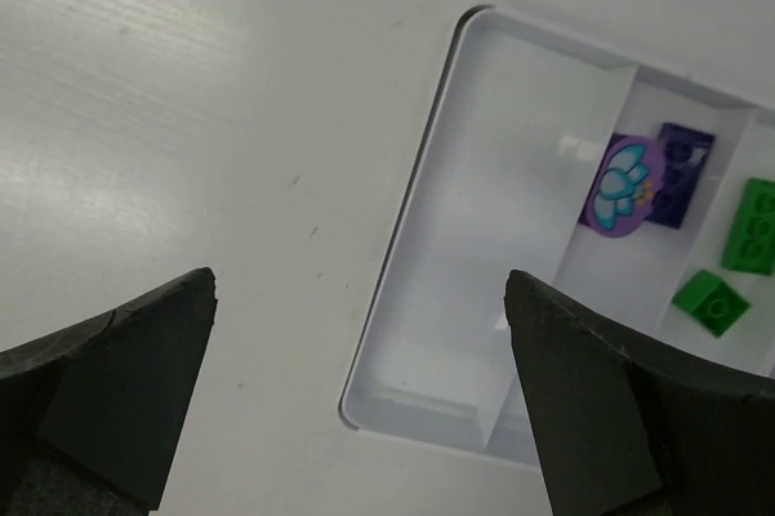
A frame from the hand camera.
If pixels are streamed from the bottom row upward, does the purple lego @ [689, 146] arrive before the green lego @ [708, 298]?
A: no
B: yes
A
Seen from the wrist camera, should the robot steer its gripper right or left to approach the purple lego @ [689, 146]?
A: right
B: left
A
